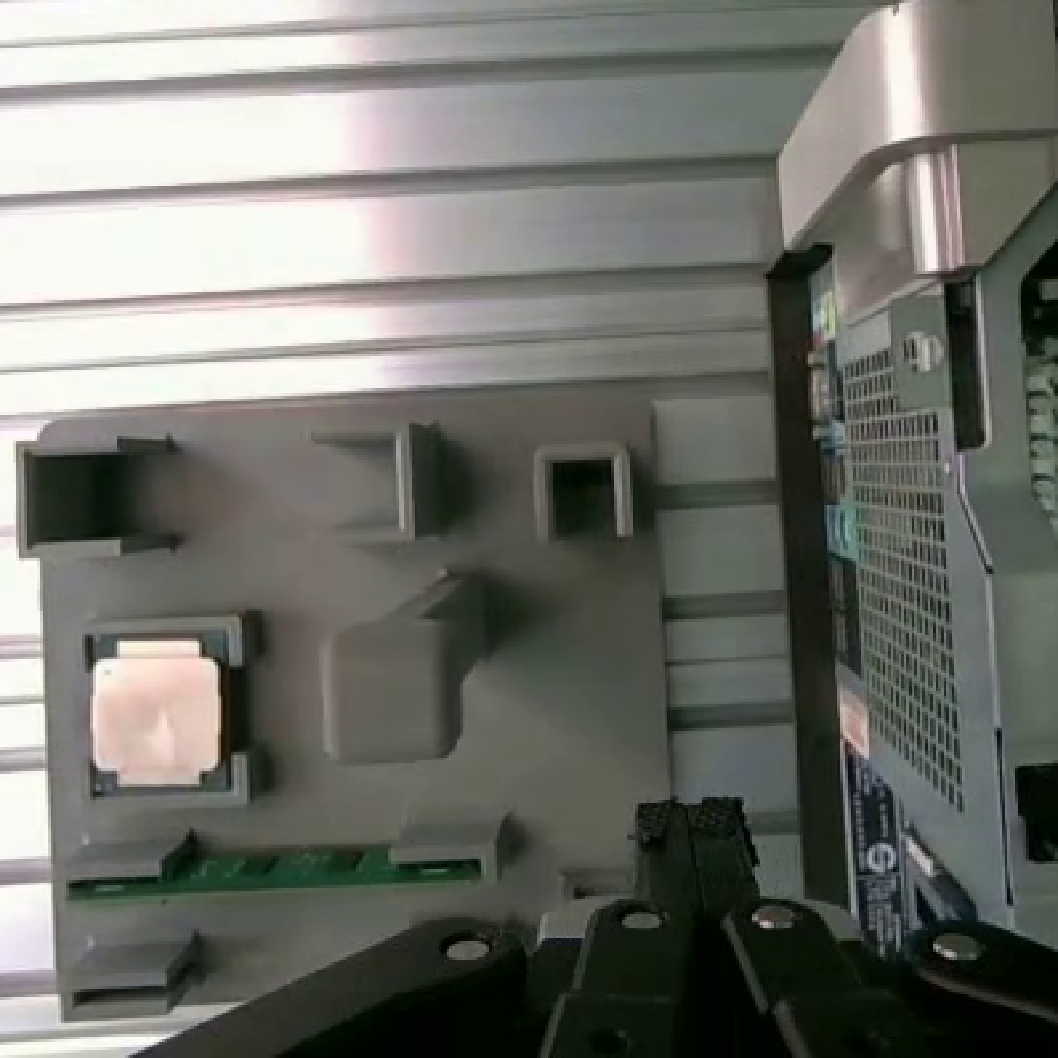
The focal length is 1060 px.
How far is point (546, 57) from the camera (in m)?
0.386
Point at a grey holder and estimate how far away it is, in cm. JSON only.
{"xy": [394, 673], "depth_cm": 23.3}
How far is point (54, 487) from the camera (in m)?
0.346
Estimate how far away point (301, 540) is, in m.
0.372
